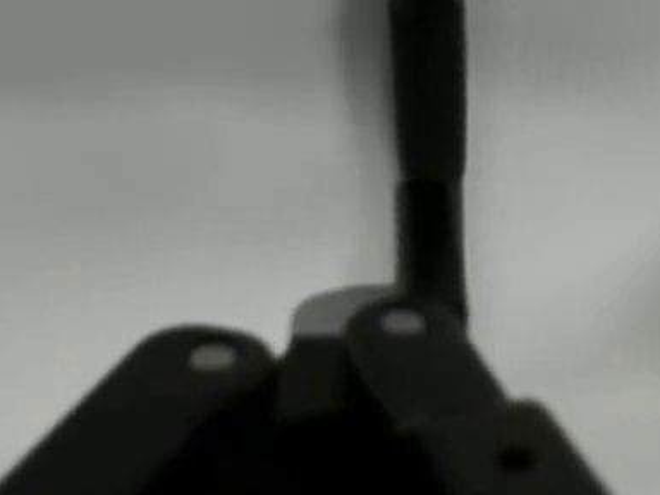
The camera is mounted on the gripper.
**Question:** How far back from the lens is the surface at <519, 62>? Answer in centimetres.
**Answer:** 21 cm

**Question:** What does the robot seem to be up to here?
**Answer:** Possibly gripping or moving something

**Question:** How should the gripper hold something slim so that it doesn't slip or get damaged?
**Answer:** Firmly but gently

**Question:** Find the difference in distance from the camera, the surface at <270, 272> versus the surface at <475, 432>. Answer in centimetres.
**Answer:** 14 cm

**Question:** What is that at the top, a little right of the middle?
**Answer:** A long, dark, pen-like stick

**Question:** Depth reading at the pen seen at <428, 83>? Answer in centimetres.
**Answer:** 20 cm

**Question:** Find the distance between the surface at <71, 308> and the camera. Answer in centimetres.
**Answer:** 25 cm

